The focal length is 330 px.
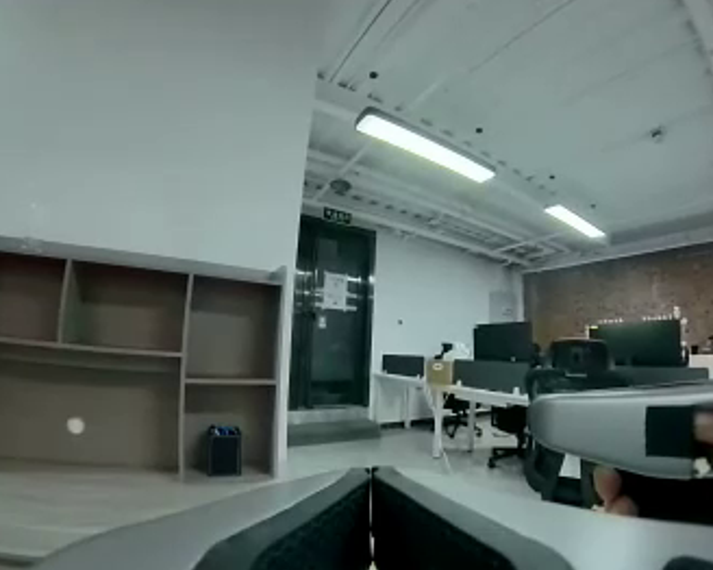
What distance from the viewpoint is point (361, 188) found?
363.9 centimetres

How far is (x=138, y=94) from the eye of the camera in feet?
2.934

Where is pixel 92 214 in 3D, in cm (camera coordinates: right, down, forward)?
(-75.0, -21.3, 79.6)

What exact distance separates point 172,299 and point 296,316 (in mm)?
3104

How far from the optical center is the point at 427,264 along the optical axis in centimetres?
481.1

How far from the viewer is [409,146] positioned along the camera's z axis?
2.185 metres

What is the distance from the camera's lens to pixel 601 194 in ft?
10.773

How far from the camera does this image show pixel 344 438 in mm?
3503

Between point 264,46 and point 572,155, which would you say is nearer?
point 264,46

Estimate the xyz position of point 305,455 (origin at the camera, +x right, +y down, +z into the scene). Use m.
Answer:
(-0.512, 1.669, 2.955)

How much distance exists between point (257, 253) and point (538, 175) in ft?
10.662

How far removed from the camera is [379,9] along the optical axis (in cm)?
157.4

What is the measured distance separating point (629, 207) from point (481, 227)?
6.598 feet

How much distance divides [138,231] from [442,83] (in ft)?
7.017

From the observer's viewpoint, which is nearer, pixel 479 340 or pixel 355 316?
pixel 479 340

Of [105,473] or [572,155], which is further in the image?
[572,155]

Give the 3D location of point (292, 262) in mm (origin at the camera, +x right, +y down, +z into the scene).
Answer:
(-211, -76, 1073)

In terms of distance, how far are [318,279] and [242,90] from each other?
3.141m

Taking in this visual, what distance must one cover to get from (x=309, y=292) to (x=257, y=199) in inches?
120.48

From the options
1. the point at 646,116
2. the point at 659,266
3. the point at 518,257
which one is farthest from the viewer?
the point at 518,257

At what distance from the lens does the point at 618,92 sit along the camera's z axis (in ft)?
5.945

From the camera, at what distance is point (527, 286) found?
572.0 cm

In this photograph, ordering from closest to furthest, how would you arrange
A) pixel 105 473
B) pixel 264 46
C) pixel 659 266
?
pixel 105 473 → pixel 264 46 → pixel 659 266
